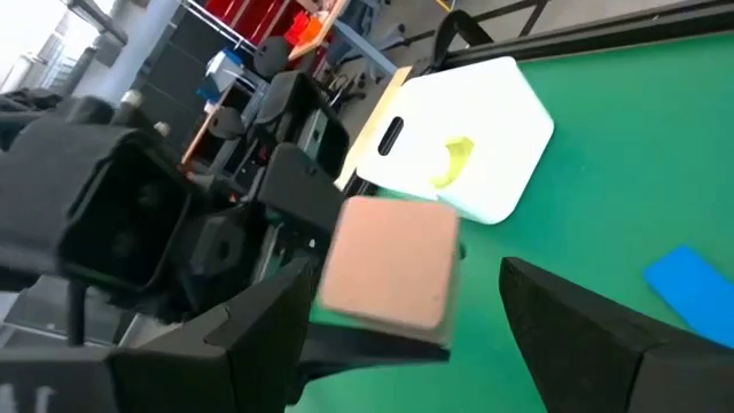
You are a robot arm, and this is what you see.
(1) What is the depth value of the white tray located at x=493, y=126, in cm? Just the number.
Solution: 31.8
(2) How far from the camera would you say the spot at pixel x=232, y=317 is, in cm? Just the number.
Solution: 6.7
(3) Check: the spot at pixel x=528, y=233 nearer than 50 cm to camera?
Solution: Yep.
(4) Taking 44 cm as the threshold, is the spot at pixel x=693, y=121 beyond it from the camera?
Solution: Nope.
